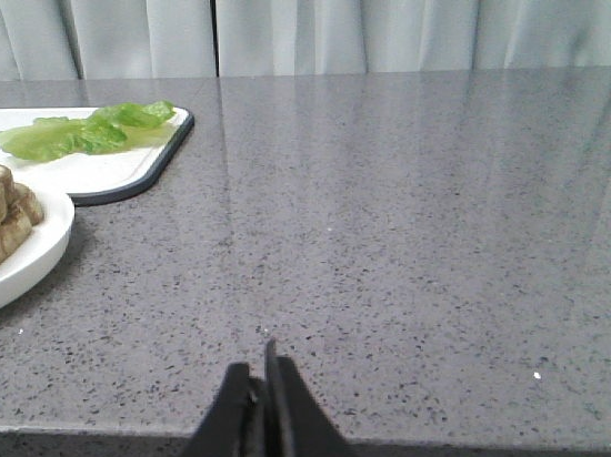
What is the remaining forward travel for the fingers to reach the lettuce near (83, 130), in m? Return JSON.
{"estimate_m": 0.379}
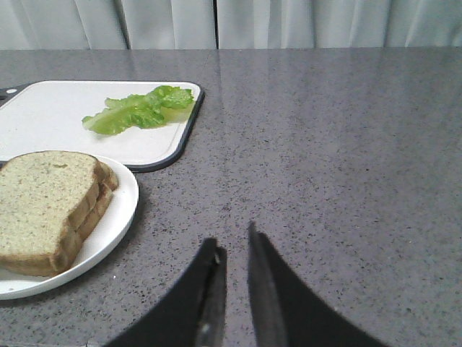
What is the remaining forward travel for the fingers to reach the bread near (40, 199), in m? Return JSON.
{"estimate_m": 0.190}
